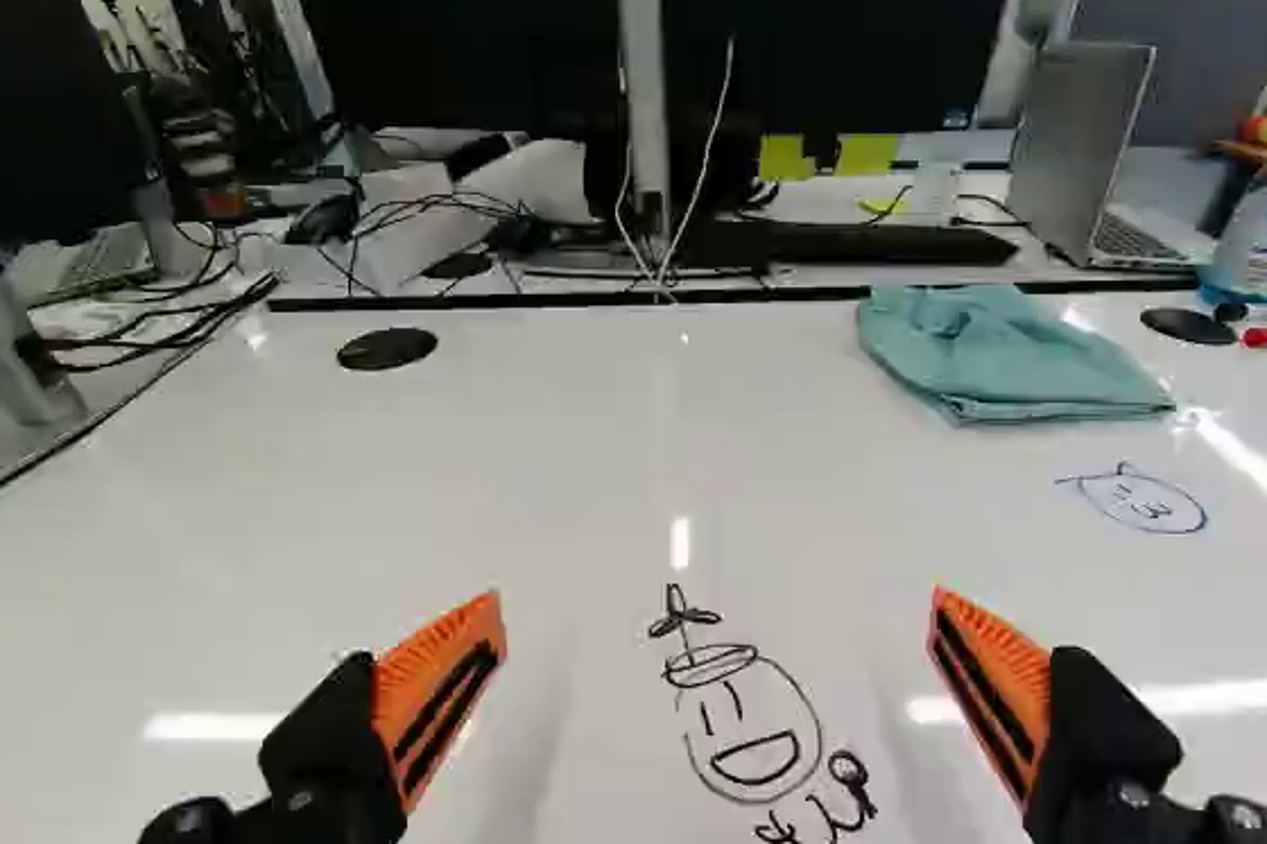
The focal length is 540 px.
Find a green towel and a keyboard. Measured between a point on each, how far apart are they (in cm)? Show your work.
Green towel: pixel (976, 351), depth ≈ 46.8 cm
Keyboard: pixel (736, 245), depth ≈ 68.0 cm
Offset across the image ≈ 27.1 cm
Depth offset = 68.0 − 46.8 = 21.2 cm
Distance = √(offset across the image² + depth offset²) = √(27.1² + 21.2²) = 34.4 cm
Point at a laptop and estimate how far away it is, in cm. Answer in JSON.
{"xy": [1087, 87], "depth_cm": 65.4}
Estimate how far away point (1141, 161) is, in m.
2.006
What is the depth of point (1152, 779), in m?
0.105
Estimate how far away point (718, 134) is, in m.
0.648
